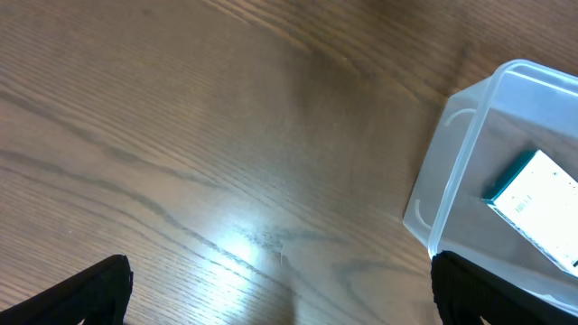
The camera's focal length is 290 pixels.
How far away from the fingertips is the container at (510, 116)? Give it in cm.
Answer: Approx. 35.7 cm.
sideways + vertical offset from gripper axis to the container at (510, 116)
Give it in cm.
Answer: Right: 25.1 cm and down: 2.6 cm.
